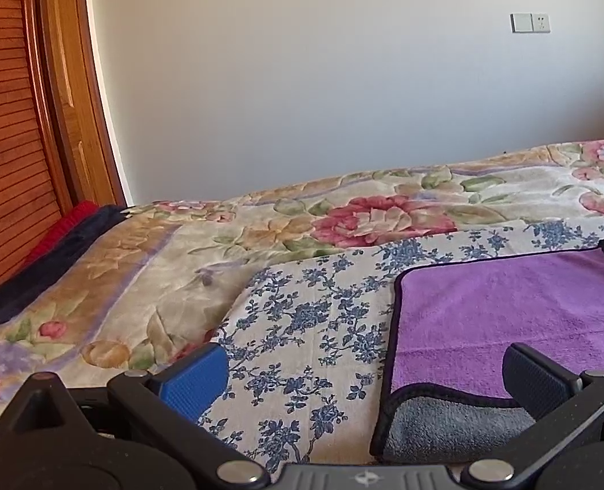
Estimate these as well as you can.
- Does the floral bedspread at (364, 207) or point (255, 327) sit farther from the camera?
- the floral bedspread at (364, 207)
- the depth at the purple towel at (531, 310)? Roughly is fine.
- 391 mm
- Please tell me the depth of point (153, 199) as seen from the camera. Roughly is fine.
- 2041 mm
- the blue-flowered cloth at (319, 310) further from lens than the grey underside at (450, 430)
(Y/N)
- Y
